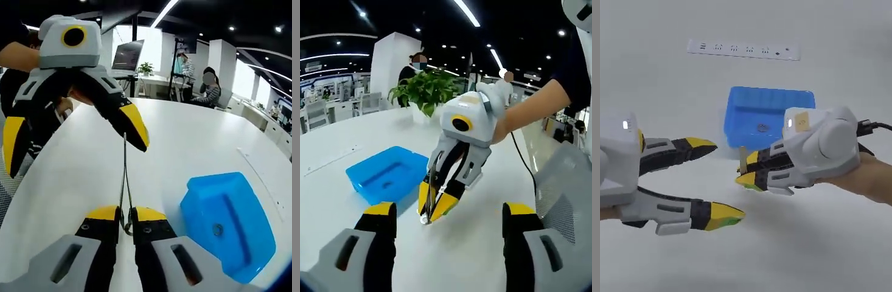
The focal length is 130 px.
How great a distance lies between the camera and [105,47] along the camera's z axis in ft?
10.310

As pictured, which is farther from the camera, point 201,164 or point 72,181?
point 201,164

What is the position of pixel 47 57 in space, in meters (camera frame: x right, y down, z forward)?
(-0.105, -0.103, 0.086)

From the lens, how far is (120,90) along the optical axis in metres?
0.136

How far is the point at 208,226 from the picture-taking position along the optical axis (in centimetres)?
10.7

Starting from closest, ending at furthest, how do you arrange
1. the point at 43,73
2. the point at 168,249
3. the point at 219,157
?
the point at 168,249
the point at 43,73
the point at 219,157

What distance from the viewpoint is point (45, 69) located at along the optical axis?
9.7 cm

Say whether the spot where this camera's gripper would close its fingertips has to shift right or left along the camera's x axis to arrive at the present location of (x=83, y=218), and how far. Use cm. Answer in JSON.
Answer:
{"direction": "left", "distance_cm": 6.6}

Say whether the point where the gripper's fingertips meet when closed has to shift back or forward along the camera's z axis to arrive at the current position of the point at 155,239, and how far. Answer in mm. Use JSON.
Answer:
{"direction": "back", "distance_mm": 64}

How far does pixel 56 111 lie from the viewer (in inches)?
29.58

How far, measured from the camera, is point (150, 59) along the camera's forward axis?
11.627 feet

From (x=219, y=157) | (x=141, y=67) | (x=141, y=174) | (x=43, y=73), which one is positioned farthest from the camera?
(x=141, y=67)

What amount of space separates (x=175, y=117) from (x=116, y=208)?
1.447ft

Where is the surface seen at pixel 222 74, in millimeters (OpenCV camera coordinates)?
(2477, -2194, 3037)

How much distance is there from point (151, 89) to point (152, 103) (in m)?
2.473

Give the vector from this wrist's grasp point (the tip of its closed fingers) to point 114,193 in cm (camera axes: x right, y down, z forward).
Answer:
(-3.3, 0.9, 5.8)

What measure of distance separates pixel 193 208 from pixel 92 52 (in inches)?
8.90

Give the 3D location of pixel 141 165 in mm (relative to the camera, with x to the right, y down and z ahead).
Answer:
(-8, 37, 244)

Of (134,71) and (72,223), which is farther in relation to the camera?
(134,71)

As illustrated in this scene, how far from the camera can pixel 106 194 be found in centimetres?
17.8

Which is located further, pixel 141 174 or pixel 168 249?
pixel 141 174

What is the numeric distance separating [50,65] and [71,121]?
0.297 metres

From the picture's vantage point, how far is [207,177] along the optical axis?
0.164 m

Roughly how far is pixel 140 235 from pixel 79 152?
231 millimetres

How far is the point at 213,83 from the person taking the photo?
1.692 meters

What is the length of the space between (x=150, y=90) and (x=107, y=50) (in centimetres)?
224.5

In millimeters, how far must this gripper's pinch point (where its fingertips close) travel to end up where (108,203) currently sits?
59
